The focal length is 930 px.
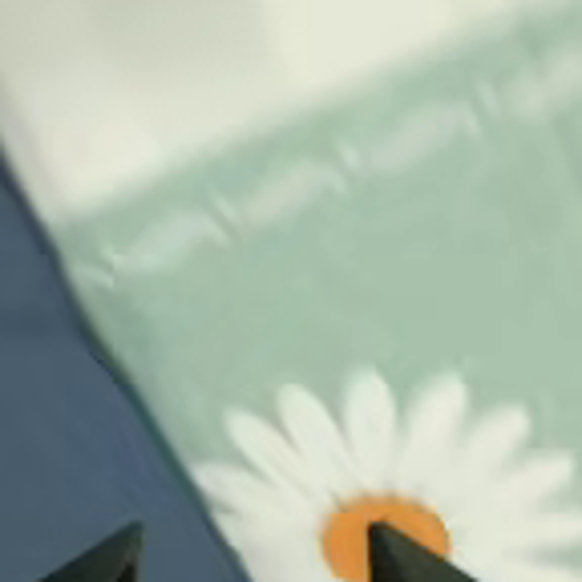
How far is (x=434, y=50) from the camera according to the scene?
0.236 m

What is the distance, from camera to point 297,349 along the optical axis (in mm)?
272

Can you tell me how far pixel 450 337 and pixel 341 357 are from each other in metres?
0.032

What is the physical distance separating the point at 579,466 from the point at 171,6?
0.172 metres

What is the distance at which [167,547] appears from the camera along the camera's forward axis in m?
0.310

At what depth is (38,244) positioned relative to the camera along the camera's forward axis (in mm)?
275

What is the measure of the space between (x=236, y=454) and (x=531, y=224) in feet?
0.371

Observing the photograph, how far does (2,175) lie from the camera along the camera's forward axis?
26.9 centimetres

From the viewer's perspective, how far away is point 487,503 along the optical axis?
0.282 m

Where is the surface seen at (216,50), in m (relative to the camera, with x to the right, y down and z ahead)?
(-0.020, -0.062, 0.246)

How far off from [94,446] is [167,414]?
0.100 ft

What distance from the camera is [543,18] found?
0.229m

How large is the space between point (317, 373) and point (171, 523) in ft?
0.257

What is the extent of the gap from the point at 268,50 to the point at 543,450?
0.451ft

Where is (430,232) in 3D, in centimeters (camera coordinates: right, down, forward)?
(3.7, -1.6, 25.3)

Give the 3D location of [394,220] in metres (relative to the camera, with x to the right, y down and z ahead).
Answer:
(0.028, -0.019, 0.253)

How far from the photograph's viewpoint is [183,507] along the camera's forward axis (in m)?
0.302

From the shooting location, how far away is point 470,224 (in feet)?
0.820
